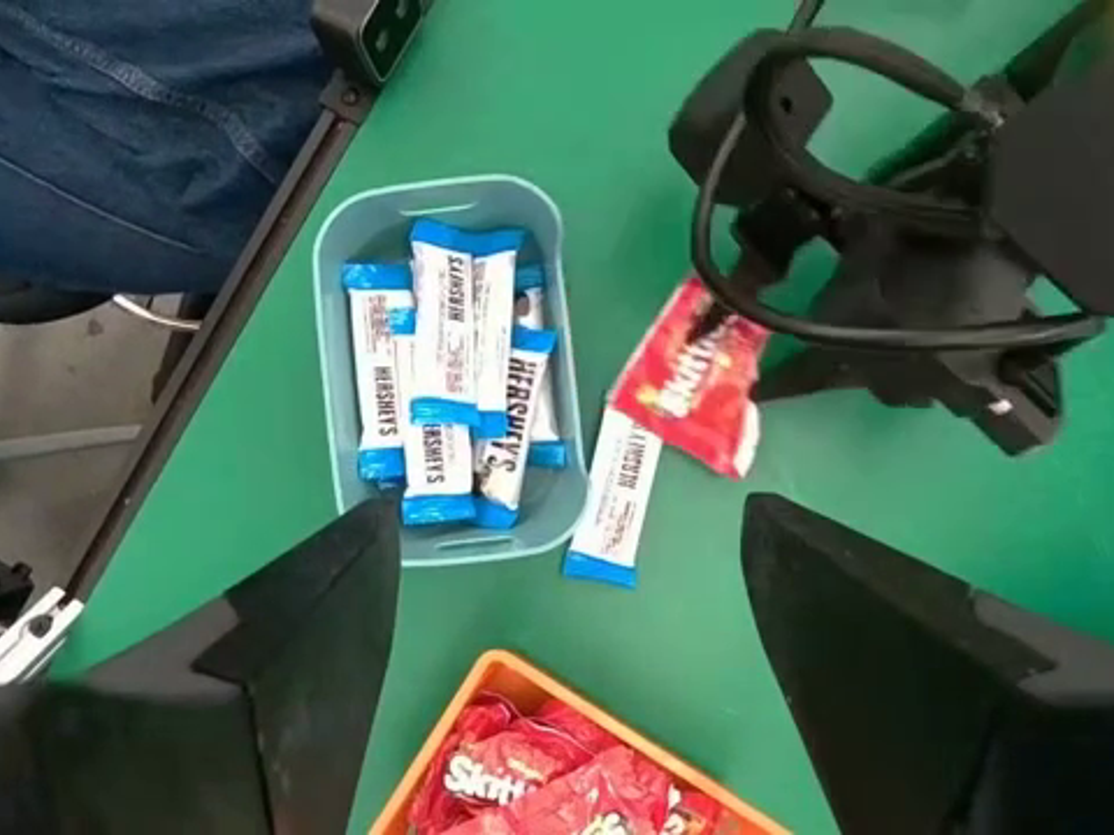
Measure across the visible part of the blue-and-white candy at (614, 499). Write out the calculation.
True span ≈ 7.7 cm
Edge pixels: (597, 581), (631, 420)
Span in the image = √((631 - 597)² + (581 - 420)²) = 165 px
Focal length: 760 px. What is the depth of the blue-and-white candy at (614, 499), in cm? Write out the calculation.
Depth = focal length × true span / span in the image = 760 × 7.7 / 165 = 35.5 cm
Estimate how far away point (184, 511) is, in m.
0.372
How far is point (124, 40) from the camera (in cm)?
39.4
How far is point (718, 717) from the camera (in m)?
0.358
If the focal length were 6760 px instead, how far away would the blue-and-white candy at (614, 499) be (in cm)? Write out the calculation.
Depth = focal length × true span / span in the image = 6760 × 7.7 / 165 = 315.5 cm
